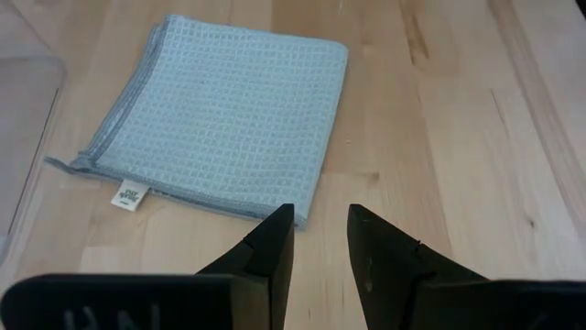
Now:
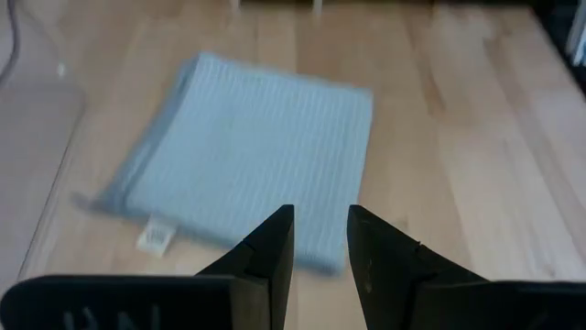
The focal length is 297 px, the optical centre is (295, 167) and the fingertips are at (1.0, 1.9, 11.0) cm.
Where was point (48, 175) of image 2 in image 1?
[31, 142]
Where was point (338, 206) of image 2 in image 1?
[306, 162]
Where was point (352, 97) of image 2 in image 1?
[324, 49]
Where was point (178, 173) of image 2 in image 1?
[149, 136]
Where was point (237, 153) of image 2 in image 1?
[206, 113]
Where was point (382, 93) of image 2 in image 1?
[361, 44]
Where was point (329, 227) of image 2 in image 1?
[299, 182]
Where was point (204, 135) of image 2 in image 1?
[175, 96]
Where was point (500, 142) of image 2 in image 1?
[487, 93]
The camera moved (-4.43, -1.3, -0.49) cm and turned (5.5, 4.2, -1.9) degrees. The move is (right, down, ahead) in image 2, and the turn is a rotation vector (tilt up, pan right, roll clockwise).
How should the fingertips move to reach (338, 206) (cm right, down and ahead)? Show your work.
Same point in image 1: (306, 162)
Lens distortion: small
Without the rotation = (306, 162) rotated by (-5.5, -4.2, 1.9) degrees = (284, 191)
Parallax in x = 284 - 338 = -54 px
Pixels from centre = 284 - 295 = -11 px
Depth = (focal length * move right - pixels from centre * move ahead) / parallax = (297 * (-4.43) - (-11) * (-0.49)) / (-54) = (-1315.71 - 5.39) / (-54) = -1321.1 / (-54) = 24.5 cm
Right of the camera = (x - centre x) * depth / focal length = (338 - 295) * 24.5 / 297 = 3.5 cm
Down from the camera = (y - centre y) * depth / focal length = (206 - 167) * 24.5 / 297 = 3.2 cm
From the fingertips = (right, down, depth) - fingertips = (3.5, 3.2, 24.5) - (1.0, 1.9, 11.0) = (2.5, 1.3, 13.5) cm
Between the fingers? no
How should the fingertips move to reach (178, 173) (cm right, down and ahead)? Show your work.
Same point in image 1: (149, 136)
Lens distortion: small
Without the rotation = (149, 136) rotated by (-5.5, -4.2, 1.9) degrees = (123, 159)
Parallax in x = 123 - 178 = -55 px
Pixels from centre = 123 - 295 = -172 px
Depth = (focal length * move right - pixels from centre * move ahead) / parallax = (297 * (-4.43) - (-172) * (-0.49)) / (-55) = (-1315.71 - 84.28) / (-55) = -1399.99 / (-55) = 25.5 cm
Right of the camera = (x - centre x) * depth / focal length = (178 - 295) * 25.5 / 297 = -10.0 cm
Down from the camera = (y - centre y) * depth / focal length = (173 - 167) * 25.5 / 297 = 0.5 cm
From the fingertips = (right, down, depth) - fingertips = (-10.0, 0.5, 25.5) - (1.0, 1.9, 11.0) = (-11.0, -1.4, 14.5) cm
Between the fingers? no
